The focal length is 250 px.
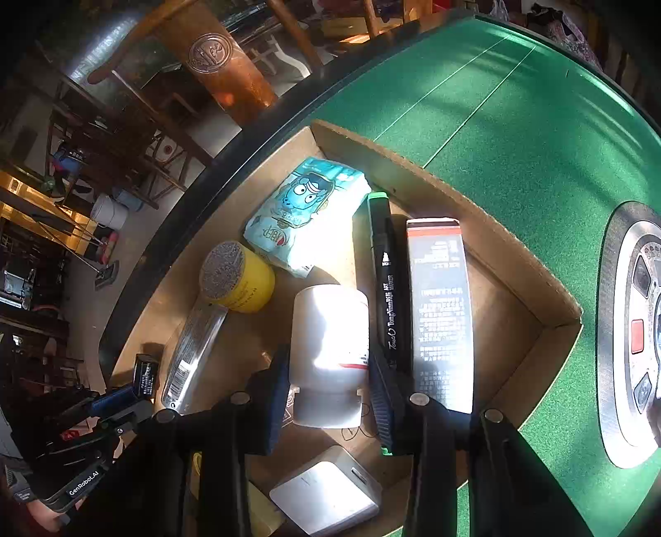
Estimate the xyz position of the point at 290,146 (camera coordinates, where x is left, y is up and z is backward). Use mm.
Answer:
(26, 97, -158)

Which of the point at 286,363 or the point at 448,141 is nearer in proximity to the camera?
the point at 286,363

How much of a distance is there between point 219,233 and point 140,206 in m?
2.361

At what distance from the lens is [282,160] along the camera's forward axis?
0.533ft

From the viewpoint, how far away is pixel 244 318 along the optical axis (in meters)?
0.166

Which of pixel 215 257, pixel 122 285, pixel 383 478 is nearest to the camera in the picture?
pixel 383 478

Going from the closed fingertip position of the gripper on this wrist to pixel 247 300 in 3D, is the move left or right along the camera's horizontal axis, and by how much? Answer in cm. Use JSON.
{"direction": "left", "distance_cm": 4.8}

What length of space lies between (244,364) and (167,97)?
265.4cm

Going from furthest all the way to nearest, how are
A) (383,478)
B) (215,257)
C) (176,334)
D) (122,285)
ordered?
(122,285)
(176,334)
(215,257)
(383,478)

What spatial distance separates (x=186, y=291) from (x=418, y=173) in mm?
181

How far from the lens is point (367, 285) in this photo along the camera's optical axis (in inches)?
5.67

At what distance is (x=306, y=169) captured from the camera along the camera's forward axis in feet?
0.542

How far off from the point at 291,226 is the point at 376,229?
5.1 centimetres

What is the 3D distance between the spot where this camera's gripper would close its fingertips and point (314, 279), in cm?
4.8

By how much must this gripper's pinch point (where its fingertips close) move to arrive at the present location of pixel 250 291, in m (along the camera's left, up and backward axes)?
(0.045, 0.033, -0.014)

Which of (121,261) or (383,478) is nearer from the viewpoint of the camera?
(383,478)

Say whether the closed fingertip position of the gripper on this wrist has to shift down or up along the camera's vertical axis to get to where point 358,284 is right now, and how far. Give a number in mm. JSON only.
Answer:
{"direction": "up", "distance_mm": 36}

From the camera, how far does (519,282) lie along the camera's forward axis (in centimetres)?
10.4

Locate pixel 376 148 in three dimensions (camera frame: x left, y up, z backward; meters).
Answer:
(-0.028, 0.077, -0.126)

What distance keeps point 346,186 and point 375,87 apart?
15.5 cm

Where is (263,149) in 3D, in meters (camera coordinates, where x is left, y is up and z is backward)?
(0.060, 0.127, -0.209)

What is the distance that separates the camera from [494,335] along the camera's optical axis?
0.378 feet

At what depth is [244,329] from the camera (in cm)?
16.4

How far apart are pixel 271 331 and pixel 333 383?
7.4 centimetres

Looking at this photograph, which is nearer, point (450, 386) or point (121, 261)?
point (450, 386)

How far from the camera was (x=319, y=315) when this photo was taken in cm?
10.0

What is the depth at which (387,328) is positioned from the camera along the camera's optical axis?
0.391 feet
